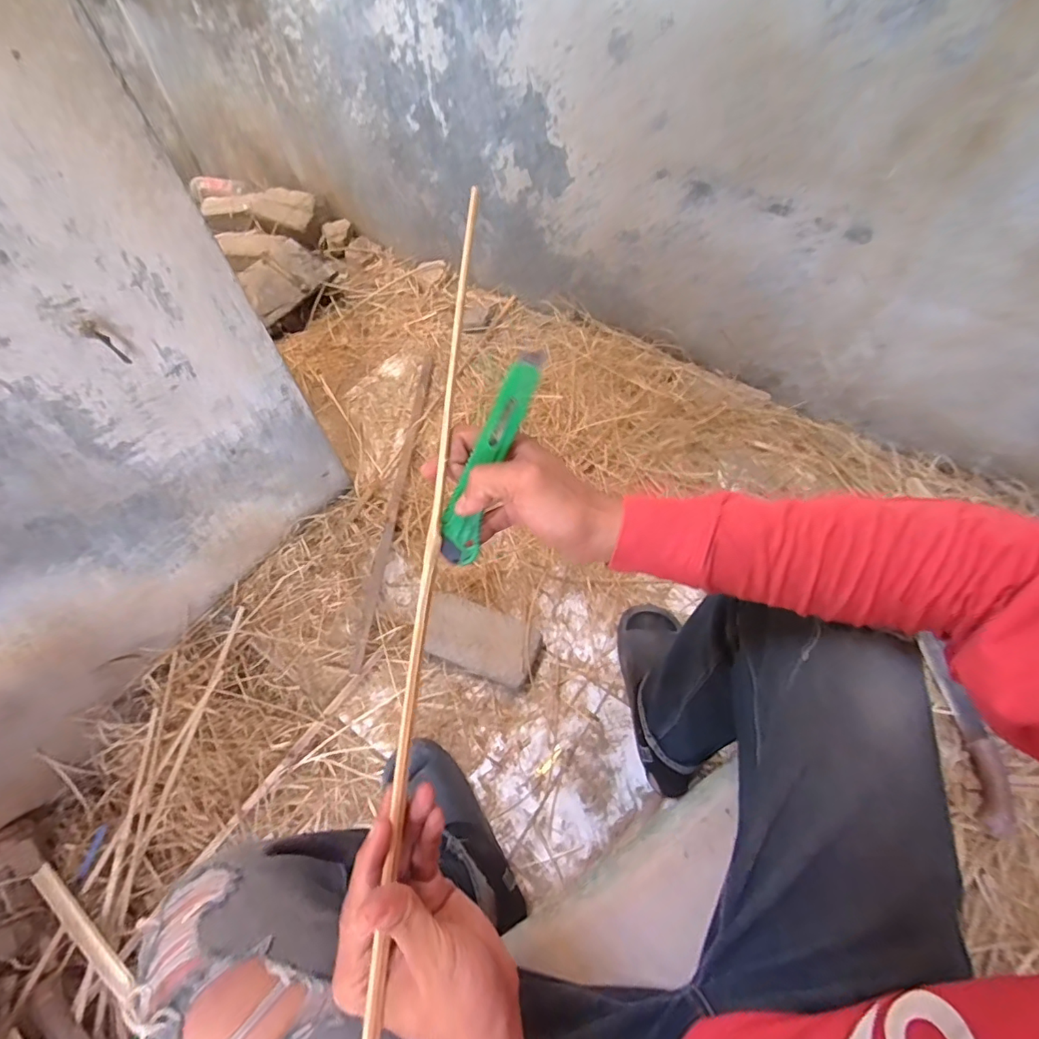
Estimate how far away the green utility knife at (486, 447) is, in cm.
35.5
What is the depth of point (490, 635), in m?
0.87
